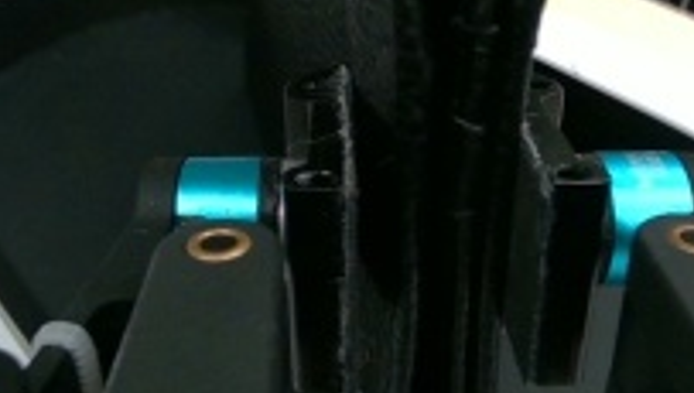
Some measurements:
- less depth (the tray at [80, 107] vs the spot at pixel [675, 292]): The spot at pixel [675, 292]
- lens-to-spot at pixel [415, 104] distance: 88 mm
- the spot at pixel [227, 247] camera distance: 77 mm
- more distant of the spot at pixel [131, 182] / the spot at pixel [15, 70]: The spot at pixel [15, 70]
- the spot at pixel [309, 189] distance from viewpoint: 84 mm
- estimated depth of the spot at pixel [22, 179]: 227 mm
